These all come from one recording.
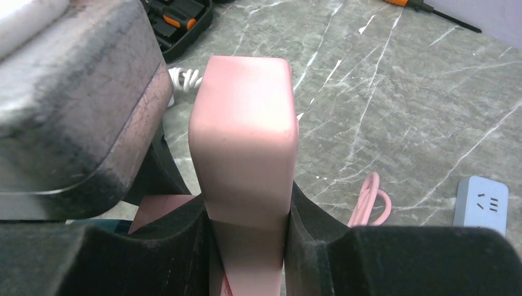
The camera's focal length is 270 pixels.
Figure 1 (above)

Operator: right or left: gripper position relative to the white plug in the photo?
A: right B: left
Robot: B: left
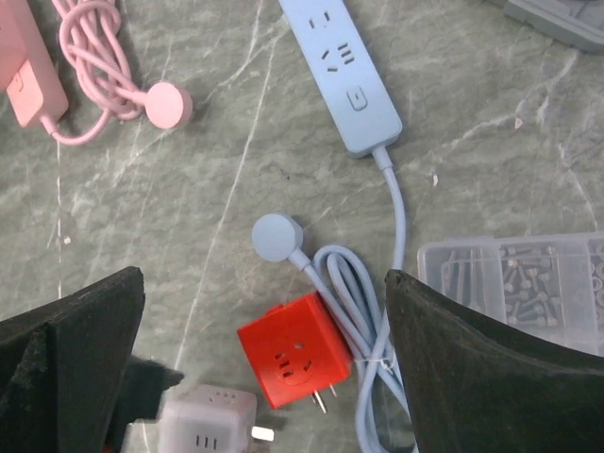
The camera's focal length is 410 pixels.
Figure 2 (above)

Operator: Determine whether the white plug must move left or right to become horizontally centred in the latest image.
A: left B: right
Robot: B: right
